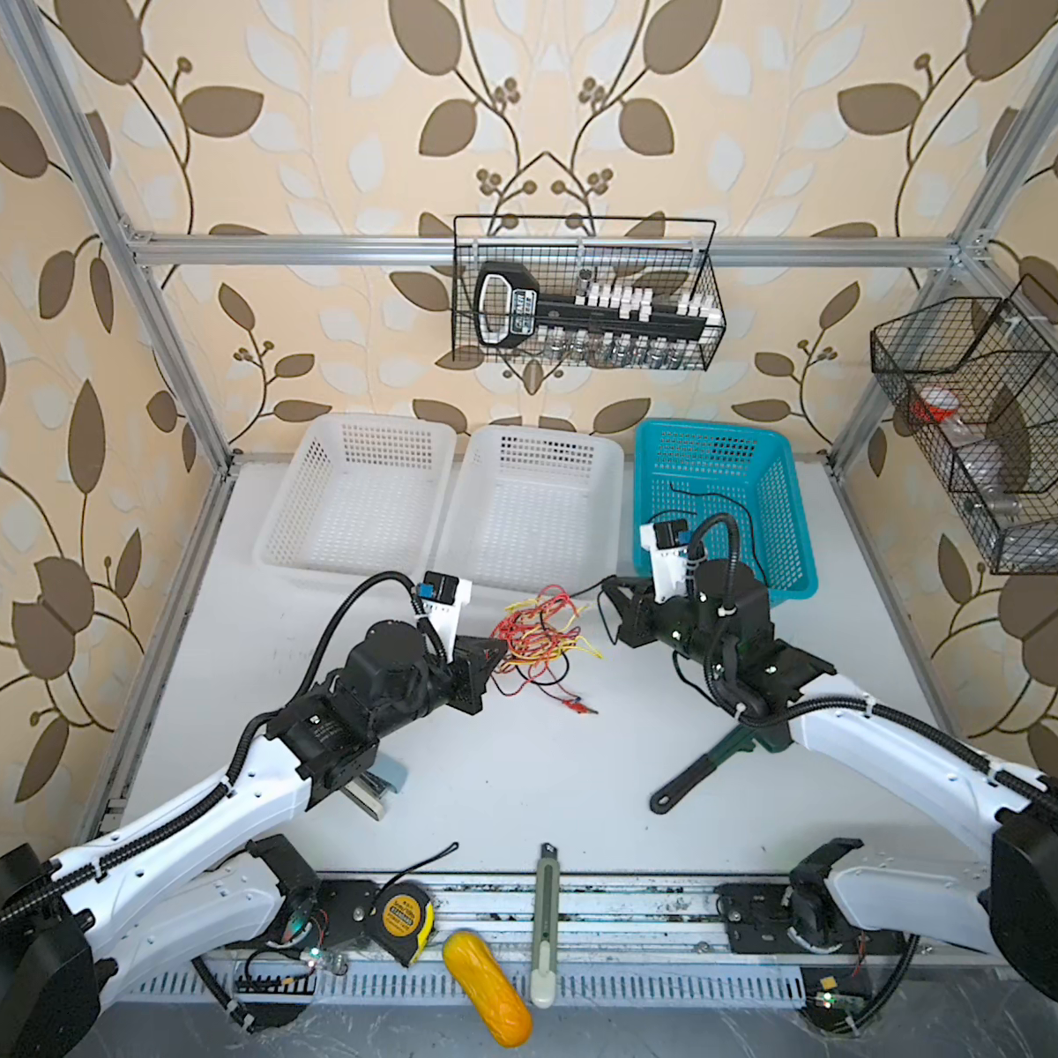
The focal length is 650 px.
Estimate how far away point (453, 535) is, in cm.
99.4
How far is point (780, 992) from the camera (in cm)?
71.0
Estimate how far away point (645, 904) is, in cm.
76.3
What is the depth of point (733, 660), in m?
0.634
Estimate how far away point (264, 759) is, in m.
0.542
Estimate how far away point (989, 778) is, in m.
0.457
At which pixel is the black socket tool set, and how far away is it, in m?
(511, 309), 0.855 m
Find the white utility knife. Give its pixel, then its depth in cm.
(547, 868), 77.9 cm
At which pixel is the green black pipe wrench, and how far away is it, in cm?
(729, 747), 86.5 cm
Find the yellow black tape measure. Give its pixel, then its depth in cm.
(401, 916), 72.4 cm
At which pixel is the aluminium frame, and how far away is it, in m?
(406, 934), 0.712 m
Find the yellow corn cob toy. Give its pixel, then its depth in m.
(485, 982), 0.681 m
